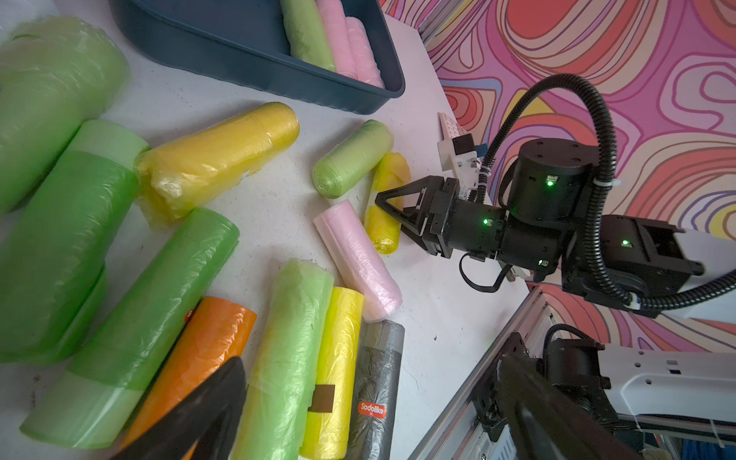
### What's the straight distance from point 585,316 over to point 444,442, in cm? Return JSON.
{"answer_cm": 50.1}

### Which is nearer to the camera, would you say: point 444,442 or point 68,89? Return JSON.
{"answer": "point 68,89"}

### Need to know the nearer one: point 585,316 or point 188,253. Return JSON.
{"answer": "point 188,253"}

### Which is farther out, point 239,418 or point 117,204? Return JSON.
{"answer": "point 117,204"}

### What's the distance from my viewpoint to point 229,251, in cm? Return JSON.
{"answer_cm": 21.6}

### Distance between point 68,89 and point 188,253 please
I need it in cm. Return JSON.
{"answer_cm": 12.7}

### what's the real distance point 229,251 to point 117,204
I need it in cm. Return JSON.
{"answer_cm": 7.7}

